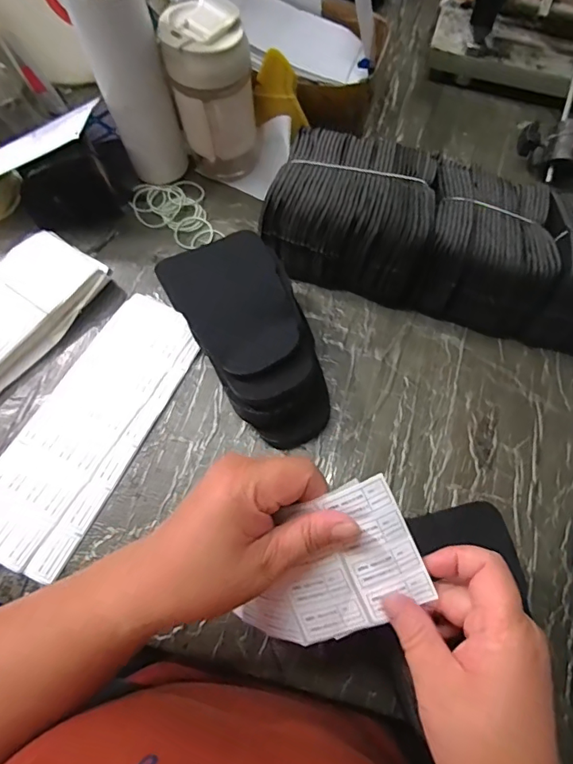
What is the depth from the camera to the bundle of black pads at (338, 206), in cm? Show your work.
Opposite edges: (269, 189), (431, 236)
Physical span across the line of sight ≈ 17.6 cm
Span in pixels = √((431 − 269)² + (236 − 189)²) = 169 px
Focal length ≈ 460 px
Depth = focal length × physical span / span in pixels = 460 × 17.6 / 169 = 47.9 cm
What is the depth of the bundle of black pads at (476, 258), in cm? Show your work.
Opposite edges: (508, 180), (476, 331)
Physical span across the line of sight ≈ 15.9 cm
Span in pixels = √((508 − 476)² + (331 − 180)²) = 154 px
Depth = focal length × physical span / span in pixels = 460 × 15.9 / 154 = 47.5 cm
